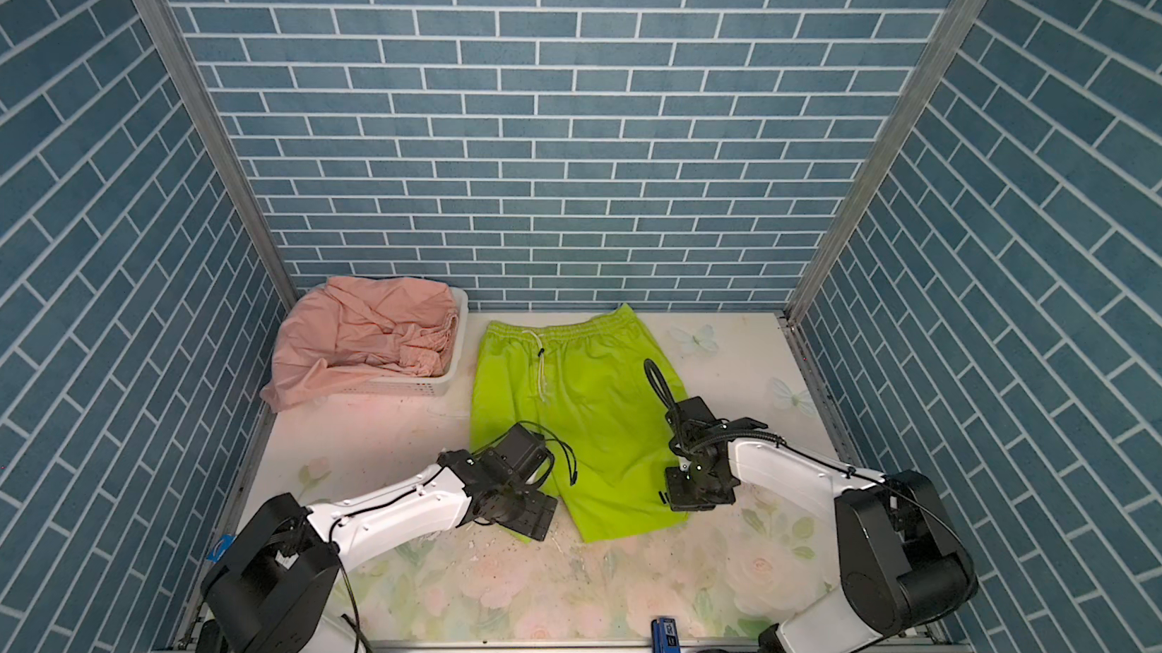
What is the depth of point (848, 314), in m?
1.084
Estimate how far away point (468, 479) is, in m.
0.612
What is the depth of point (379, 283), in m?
1.162
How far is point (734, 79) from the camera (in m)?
0.874
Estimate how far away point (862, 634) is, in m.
0.517
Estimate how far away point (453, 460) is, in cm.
63.1
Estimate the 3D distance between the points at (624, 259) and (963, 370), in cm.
63.6
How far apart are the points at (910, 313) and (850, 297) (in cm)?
17.8
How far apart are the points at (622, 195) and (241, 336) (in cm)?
81.5
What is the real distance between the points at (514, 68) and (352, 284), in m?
0.568
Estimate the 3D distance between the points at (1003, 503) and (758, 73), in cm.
74.8
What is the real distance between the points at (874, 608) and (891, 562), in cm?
4.6
